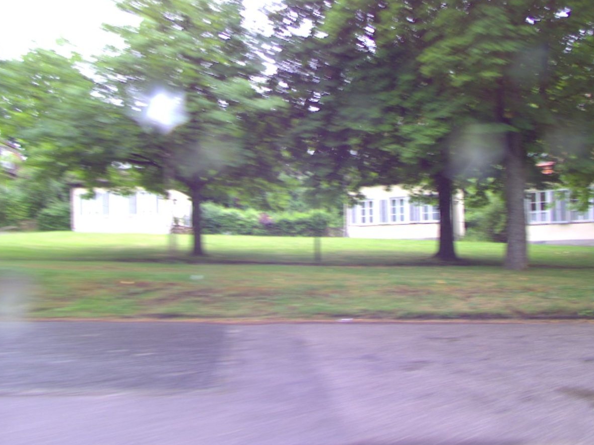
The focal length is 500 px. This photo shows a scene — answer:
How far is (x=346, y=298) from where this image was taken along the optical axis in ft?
34.5

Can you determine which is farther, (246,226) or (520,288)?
(246,226)

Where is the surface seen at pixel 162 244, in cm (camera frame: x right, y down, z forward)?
(-600, 94, 2195)

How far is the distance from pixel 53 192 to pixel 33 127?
2969 cm

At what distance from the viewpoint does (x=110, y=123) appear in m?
12.4

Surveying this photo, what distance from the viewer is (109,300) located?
10.0m

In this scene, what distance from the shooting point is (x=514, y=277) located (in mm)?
11874

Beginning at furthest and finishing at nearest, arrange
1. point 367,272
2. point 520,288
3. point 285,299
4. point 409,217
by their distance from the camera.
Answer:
point 409,217
point 367,272
point 520,288
point 285,299

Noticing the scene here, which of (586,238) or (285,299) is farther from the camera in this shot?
(586,238)

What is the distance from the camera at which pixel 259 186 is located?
20384mm

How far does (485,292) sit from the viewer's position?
11.0 m

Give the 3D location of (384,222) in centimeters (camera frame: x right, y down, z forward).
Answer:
(584, 1, 3417)

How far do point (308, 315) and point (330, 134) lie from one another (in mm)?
8068

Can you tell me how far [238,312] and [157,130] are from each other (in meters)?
7.85

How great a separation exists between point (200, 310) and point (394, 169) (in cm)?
1342

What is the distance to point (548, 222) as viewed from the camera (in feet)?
98.7

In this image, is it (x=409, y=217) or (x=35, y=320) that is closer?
(x=35, y=320)

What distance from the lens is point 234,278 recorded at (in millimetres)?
10977

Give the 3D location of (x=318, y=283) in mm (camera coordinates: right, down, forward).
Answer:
(460, 1271, 10908)

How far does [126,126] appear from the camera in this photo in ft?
42.0

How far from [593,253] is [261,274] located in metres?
16.9

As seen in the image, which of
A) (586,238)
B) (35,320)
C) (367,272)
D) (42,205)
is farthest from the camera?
(42,205)

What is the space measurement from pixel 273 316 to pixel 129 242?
1429 cm
